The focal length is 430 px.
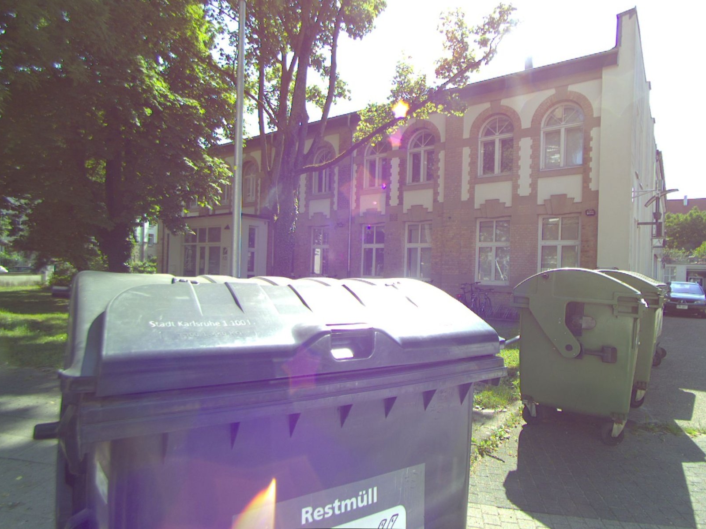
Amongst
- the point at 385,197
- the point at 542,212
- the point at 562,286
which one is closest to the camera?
the point at 562,286

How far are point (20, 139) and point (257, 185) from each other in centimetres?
1029

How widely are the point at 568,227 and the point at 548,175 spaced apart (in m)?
1.80

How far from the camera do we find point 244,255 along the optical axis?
20.5 m

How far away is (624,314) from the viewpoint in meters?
3.58

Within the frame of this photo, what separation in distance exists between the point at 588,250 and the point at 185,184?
42.5ft

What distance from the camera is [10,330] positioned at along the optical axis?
303 inches

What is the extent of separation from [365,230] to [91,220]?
11.3 metres

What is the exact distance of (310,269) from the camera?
2018 cm

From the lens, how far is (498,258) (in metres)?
15.5

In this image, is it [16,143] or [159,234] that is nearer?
[16,143]

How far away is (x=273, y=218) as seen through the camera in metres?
13.2

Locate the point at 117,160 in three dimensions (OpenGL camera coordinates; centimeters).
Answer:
(-831, 353, -1531)

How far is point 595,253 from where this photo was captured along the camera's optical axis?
12.9m

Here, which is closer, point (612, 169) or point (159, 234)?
point (612, 169)

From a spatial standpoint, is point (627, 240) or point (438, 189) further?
point (438, 189)

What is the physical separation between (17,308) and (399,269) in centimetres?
1198

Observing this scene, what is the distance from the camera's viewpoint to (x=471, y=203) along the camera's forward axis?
15.3 m

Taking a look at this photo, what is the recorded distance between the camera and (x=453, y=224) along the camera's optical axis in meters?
15.6

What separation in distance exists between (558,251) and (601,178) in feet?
8.02

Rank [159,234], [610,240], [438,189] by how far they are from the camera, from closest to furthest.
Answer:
1. [610,240]
2. [438,189]
3. [159,234]

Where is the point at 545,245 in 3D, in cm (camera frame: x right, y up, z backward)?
(644, 60, -1457)

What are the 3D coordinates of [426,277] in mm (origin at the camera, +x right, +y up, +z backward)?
(2830, -481, -16610)
